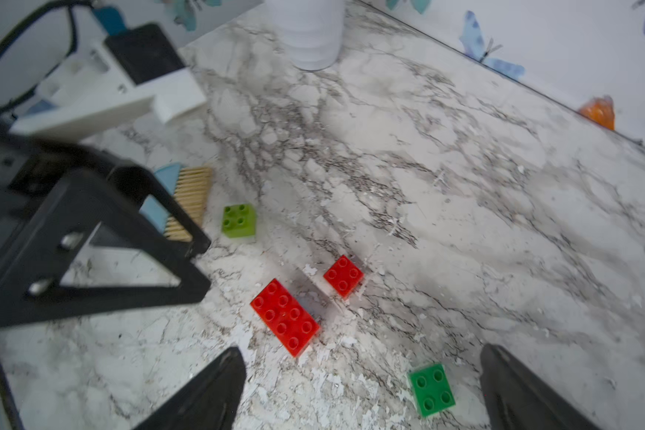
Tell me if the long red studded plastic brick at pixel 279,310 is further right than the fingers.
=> no
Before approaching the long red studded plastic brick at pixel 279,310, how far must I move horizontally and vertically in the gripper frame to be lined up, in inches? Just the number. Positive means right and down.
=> (-2.8, 3.3)
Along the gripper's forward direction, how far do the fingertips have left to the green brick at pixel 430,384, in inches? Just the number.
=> 2.9
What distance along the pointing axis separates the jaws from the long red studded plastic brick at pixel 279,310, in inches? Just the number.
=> 4.2
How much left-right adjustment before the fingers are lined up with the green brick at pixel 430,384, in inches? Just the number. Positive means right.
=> 2.5
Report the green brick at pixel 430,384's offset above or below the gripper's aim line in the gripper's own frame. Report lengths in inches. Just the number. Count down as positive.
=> 5.1
